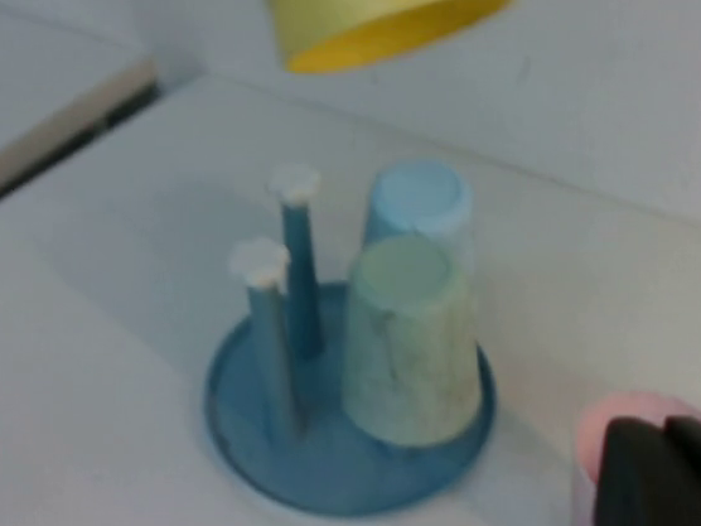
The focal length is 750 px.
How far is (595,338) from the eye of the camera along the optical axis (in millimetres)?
540

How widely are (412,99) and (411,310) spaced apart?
1.327ft

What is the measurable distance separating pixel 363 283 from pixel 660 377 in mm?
256

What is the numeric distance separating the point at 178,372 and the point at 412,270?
22.3 centimetres

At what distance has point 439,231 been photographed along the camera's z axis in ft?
1.341

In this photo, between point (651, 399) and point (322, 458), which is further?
point (322, 458)

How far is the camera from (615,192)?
25.81 inches

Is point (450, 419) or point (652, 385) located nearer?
point (450, 419)

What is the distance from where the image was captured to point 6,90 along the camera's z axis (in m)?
0.849

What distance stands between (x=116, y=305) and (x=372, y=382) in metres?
0.272

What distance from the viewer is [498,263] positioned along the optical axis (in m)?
0.605

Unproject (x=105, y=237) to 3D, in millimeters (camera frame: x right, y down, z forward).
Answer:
(-206, -21, 640)

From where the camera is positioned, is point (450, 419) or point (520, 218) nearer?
point (450, 419)

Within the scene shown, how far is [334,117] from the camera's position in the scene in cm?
78.3

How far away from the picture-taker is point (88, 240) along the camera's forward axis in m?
0.639

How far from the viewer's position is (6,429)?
487 mm

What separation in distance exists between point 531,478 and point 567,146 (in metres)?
0.317

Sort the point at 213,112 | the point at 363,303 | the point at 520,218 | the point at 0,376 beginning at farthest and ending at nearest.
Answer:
the point at 213,112
the point at 520,218
the point at 0,376
the point at 363,303

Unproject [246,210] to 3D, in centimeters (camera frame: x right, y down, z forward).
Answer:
(-9.2, -4.7, 66.8)

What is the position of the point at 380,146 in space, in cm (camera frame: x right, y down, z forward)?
(2.9, -11.4, 74.2)

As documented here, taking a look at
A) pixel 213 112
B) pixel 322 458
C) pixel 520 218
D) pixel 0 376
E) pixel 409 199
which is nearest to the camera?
pixel 409 199

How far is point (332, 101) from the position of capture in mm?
776

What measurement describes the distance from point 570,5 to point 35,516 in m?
0.512
